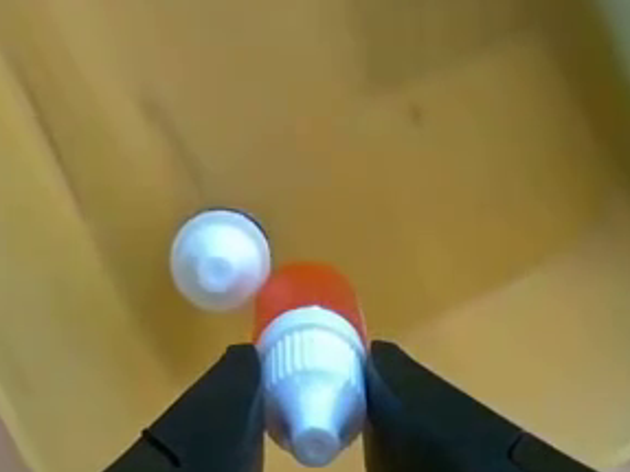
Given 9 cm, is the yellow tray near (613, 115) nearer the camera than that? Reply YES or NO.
NO
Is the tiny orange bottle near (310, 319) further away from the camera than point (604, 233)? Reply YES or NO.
NO
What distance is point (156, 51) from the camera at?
15.5 cm
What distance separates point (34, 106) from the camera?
15.2 cm
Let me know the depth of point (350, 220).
16.2 cm
